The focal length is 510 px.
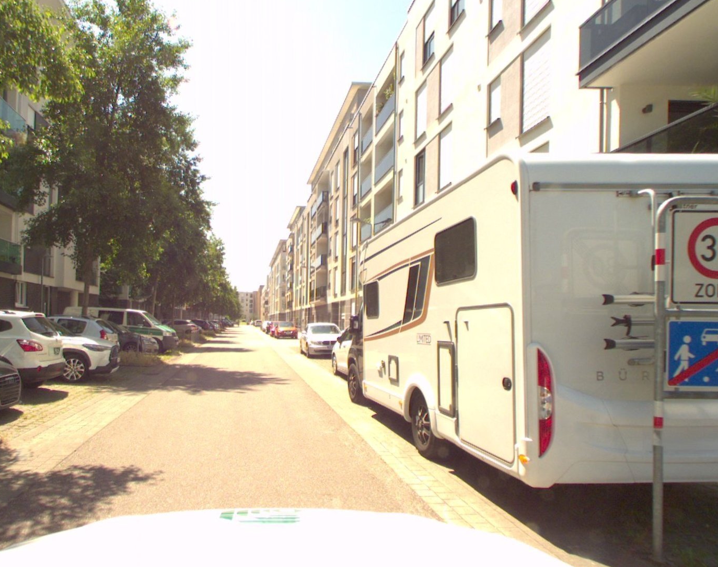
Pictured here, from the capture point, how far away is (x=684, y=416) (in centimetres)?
403

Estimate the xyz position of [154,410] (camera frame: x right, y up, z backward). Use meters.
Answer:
(-3.39, -2.07, -7.78)

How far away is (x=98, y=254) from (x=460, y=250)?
1539cm

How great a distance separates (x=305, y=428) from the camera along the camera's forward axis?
22.9 feet

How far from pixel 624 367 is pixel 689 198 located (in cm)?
129

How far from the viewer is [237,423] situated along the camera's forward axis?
23.5 ft

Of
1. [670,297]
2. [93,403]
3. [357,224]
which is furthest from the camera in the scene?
[357,224]

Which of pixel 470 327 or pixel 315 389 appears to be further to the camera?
pixel 315 389

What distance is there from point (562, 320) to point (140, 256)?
1638 centimetres

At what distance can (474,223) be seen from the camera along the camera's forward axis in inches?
182

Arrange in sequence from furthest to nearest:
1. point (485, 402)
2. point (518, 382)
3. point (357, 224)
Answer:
1. point (357, 224)
2. point (485, 402)
3. point (518, 382)

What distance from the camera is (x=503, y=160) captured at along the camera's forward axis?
13.9ft

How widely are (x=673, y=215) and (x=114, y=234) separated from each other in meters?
18.2

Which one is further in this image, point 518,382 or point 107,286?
point 107,286

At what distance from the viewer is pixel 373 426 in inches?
285

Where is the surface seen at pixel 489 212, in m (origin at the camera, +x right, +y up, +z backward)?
(0.98, 0.54, -4.38)

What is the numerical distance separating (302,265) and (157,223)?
50.5 meters

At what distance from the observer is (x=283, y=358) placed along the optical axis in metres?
19.5

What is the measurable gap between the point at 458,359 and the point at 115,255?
58.8 feet

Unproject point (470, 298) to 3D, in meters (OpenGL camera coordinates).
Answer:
(0.91, -0.14, -4.70)

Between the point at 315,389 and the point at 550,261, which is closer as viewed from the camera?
the point at 550,261

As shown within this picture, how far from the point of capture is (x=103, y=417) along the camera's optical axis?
713 cm

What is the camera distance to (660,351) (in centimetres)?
366
